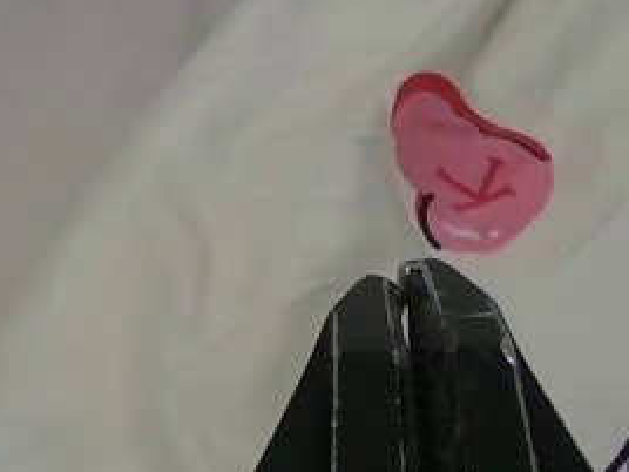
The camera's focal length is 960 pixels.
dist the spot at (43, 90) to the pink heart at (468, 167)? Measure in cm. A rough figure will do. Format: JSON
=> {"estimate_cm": 20}
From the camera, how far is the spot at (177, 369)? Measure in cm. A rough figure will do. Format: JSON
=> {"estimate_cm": 26}
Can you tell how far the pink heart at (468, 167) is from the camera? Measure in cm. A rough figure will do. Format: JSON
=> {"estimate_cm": 33}
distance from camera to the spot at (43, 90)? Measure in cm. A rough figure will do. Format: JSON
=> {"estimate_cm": 42}
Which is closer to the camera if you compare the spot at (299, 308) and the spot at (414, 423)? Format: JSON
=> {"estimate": "spot at (414, 423)"}
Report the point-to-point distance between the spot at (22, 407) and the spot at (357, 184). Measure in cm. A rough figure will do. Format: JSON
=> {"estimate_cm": 12}
